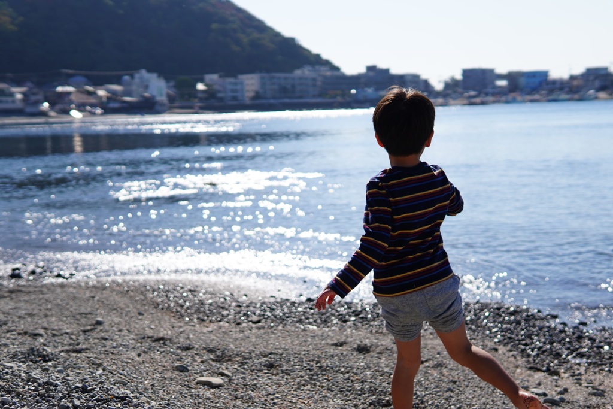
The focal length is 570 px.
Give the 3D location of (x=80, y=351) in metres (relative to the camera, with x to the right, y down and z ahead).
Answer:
(-1.90, 1.24, 4.84)

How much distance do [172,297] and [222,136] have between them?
5185 cm

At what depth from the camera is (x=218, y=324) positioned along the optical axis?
6.08m

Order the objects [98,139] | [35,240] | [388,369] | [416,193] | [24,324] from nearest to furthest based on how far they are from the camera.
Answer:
1. [416,193]
2. [388,369]
3. [24,324]
4. [35,240]
5. [98,139]

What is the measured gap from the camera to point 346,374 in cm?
441

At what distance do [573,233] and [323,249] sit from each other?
16.1 feet

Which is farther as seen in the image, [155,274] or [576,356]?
[155,274]

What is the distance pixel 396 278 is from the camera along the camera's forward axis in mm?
2686

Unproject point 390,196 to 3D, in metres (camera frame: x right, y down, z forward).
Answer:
(0.38, -0.04, 2.57)

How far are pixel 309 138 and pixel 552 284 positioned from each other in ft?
146

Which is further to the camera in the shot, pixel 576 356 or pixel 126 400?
pixel 576 356

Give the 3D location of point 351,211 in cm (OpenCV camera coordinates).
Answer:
(114, 17, 1466)

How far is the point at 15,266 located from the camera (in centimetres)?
923

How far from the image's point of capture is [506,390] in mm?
2795

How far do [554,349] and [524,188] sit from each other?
13556 millimetres

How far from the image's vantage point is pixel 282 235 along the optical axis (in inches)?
460

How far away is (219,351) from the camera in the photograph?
4.99 meters

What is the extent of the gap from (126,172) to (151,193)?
7761 millimetres

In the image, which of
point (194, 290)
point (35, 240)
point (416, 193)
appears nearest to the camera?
point (416, 193)

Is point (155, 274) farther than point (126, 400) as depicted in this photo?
Yes

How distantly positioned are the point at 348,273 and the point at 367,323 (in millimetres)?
3635

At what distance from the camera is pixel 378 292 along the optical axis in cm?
275

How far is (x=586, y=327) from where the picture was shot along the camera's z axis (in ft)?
19.8
